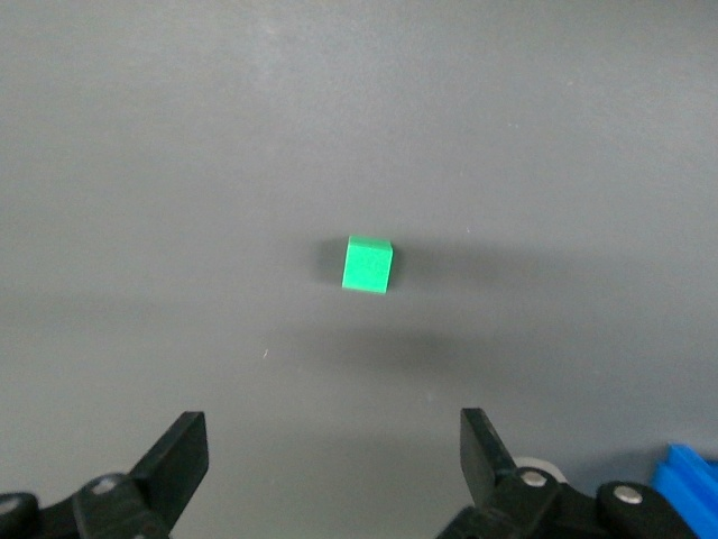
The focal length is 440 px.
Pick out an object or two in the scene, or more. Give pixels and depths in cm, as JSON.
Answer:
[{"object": "green cube", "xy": [368, 265], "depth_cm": 34.0}]

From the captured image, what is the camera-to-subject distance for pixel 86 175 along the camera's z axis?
1.138 feet

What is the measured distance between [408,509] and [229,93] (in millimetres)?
418

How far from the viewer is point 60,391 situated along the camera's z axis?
39.8 centimetres

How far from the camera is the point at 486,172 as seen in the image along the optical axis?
352 millimetres

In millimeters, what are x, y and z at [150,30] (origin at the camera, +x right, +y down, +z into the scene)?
(-157, -180, 319)

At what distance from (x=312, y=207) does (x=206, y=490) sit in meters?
0.300

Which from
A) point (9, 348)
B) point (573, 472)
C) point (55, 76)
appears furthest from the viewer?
point (573, 472)

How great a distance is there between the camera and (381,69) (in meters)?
0.328

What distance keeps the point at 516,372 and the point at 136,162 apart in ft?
1.222

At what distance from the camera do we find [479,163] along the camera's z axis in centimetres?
35.0

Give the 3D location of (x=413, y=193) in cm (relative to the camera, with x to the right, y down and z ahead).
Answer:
(4.2, -6.6, 35.7)

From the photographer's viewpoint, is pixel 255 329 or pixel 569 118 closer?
pixel 569 118

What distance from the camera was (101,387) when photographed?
0.398m

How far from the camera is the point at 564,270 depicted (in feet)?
1.224

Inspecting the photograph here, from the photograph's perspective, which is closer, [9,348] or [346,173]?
[346,173]

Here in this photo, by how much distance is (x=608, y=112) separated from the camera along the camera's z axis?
13.32 inches

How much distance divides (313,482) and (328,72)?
0.372m
